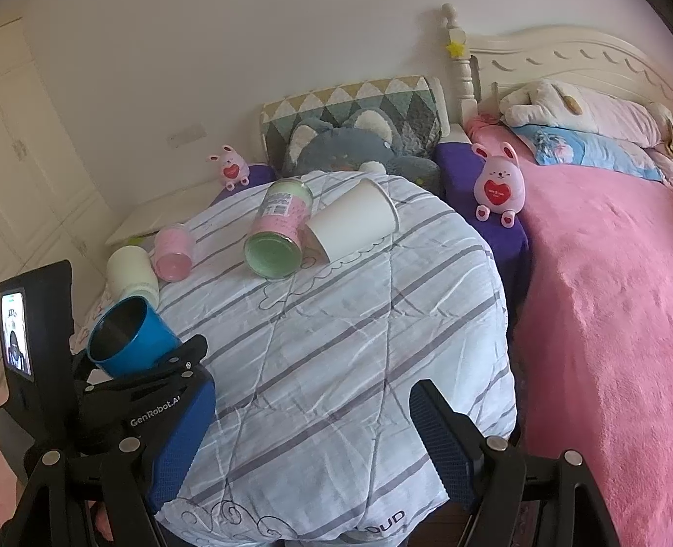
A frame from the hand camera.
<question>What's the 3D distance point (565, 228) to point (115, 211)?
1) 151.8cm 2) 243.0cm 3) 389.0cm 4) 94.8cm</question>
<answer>2</answer>
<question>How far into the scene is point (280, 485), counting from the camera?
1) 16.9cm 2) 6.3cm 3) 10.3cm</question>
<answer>1</answer>
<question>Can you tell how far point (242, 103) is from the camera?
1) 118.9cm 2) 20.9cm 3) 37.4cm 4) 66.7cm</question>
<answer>1</answer>
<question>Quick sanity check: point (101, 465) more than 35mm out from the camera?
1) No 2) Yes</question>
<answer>2</answer>
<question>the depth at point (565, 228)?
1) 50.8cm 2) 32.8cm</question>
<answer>1</answer>
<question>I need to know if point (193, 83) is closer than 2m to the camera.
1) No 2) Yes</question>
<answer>2</answer>
